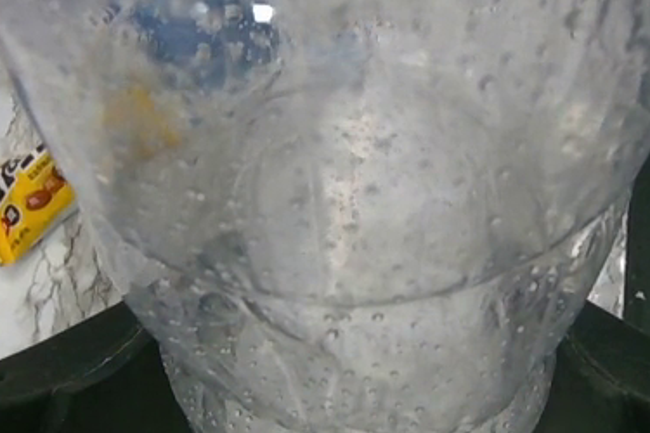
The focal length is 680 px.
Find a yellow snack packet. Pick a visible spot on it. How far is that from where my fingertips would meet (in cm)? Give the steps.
Where the fingertips would meet: pixel (365, 253), depth ≈ 14.9 cm
Yellow snack packet: pixel (18, 201), depth ≈ 37.8 cm
Ahead = object depth - fingertip depth = 37.8 - 14.9 = 22.9 cm
Right of the fingertips ≈ -20.5 cm
Down from the fingertips ≈ 0.0 cm
Total distance = √(ahead² + right² + down²) = √(22.9² + (-20.5)² + 0.0²) = 30.7 cm
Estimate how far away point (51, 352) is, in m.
0.085
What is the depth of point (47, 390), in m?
0.070
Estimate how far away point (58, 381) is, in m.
0.073
